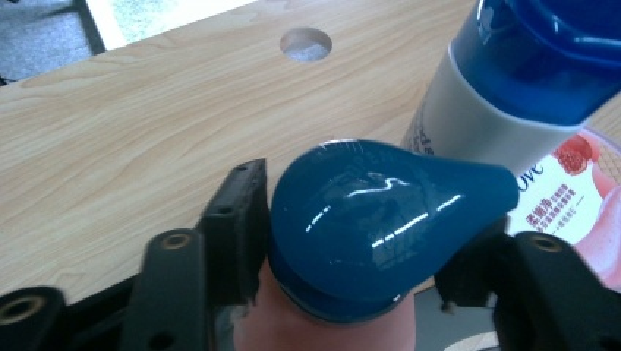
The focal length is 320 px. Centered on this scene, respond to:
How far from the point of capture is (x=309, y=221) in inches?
2.88

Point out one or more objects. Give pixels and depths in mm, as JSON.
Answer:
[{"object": "white bottle", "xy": [506, 88], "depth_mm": 71}, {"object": "blue-capped pink bottle", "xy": [380, 220], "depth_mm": 71}]

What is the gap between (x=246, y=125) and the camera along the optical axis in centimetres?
25.4

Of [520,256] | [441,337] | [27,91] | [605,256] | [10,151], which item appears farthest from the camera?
[27,91]

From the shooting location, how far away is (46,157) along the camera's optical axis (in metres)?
0.234

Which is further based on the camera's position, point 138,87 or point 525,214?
point 138,87

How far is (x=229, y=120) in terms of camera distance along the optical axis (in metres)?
0.256

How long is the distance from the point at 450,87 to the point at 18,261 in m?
0.258

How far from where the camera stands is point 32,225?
0.208 metres

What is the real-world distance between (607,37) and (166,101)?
0.895ft

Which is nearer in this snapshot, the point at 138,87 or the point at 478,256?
the point at 478,256

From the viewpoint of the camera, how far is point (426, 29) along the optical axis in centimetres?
32.0

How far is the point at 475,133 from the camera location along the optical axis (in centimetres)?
8.3

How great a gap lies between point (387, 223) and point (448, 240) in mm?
15

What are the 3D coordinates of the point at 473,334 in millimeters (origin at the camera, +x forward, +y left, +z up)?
(185, -95, -93)

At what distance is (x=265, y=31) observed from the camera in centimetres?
31.2

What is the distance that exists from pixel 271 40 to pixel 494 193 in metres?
0.280

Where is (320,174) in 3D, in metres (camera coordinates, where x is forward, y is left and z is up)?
(0.079, -0.002, 0.000)
